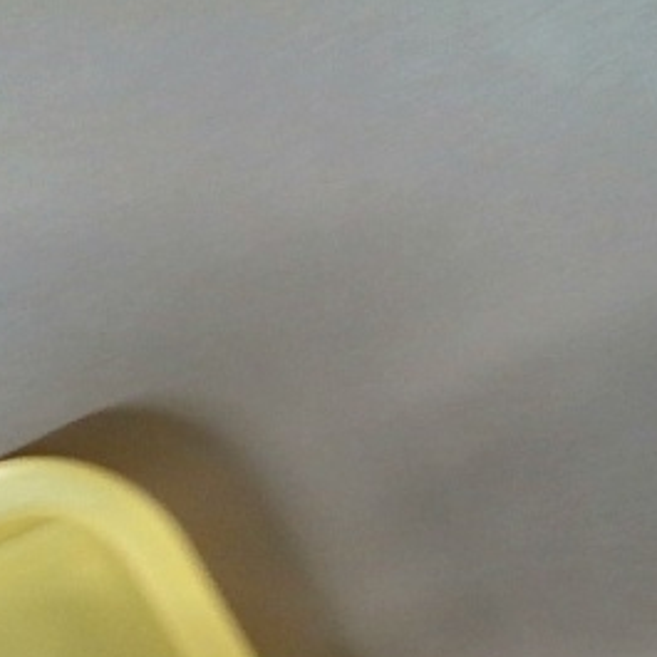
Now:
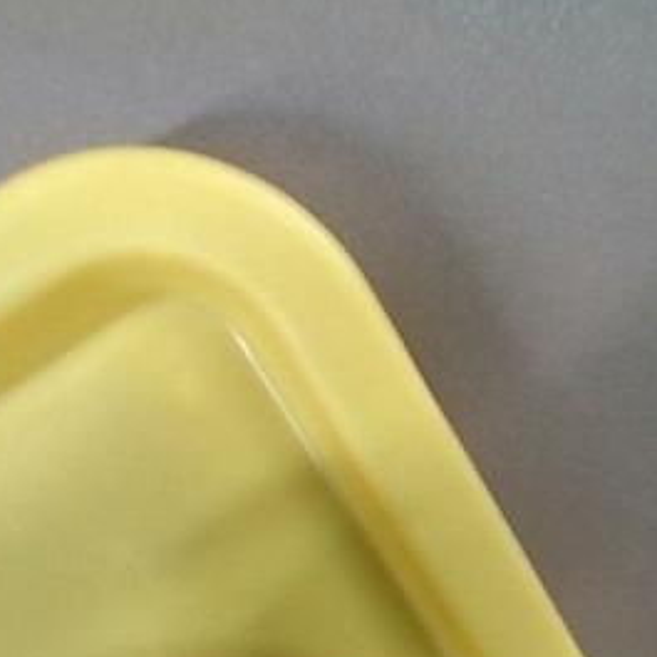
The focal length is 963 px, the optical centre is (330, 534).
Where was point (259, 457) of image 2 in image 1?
[127, 618]
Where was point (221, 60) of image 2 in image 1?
[120, 383]
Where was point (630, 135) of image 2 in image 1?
[370, 448]
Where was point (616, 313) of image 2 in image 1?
[361, 549]
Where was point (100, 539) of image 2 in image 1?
[25, 655]
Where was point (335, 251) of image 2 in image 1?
[158, 534]
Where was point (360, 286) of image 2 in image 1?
[171, 554]
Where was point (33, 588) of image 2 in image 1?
out of view
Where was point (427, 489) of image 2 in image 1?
out of view
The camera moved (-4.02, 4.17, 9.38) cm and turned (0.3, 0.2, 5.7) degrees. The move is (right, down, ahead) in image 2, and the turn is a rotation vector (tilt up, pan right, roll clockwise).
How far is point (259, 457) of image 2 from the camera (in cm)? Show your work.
Same point in image 1: (127, 618)
Lens distortion: small
Without the rotation = (127, 618) rotated by (-0.3, -0.2, -5.7) degrees = (133, 643)
Shift in y = 643 - 457 = 186 px
Pixels from centre = 643 - 534 = 109 px
Depth = (focal length * move down - pixels from centre * move ahead) / shift = (963 * 4.17 - 109 * 9.38) / 186 = (4015.71 - 1022.42) / 186 = 2993.29 / 186 = 16.1 cm
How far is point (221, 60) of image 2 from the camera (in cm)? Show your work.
Same point in image 1: (120, 383)
Lens distortion: small
Without the rotation = (120, 383) rotated by (-0.3, -0.2, -5.7) degrees = (103, 410)
Shift in y = 410 - 60 = 350 px
Pixels from centre = 410 - 534 = -124 px
Depth = (focal length * move down - pixels from centre * move ahead) / shift = (963 * 4.17 - (-124) * 9.38) / 350 = (4015.71 - (-1163.12)) / 350 = 5178.83 / 350 = 14.8 cm
